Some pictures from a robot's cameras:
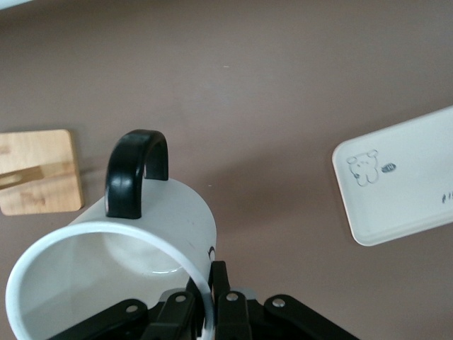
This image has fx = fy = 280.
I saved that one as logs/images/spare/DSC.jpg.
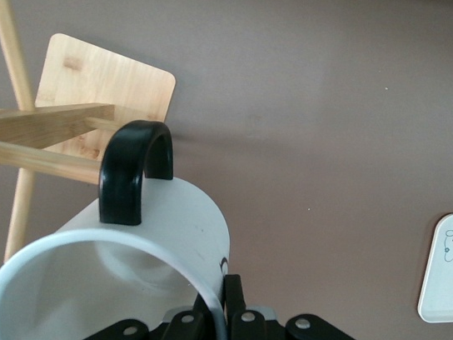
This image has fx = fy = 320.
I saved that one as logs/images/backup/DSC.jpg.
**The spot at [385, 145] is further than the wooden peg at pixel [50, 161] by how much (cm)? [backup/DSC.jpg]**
The spot at [385, 145] is 36.0 cm farther back.

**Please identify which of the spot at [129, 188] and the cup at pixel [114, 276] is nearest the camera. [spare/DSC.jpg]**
The spot at [129, 188] sits closer.

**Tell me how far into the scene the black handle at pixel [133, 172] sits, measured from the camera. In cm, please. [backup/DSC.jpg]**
It's about 11.5 cm away.

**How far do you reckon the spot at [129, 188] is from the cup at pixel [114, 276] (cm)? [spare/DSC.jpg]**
9.4 cm

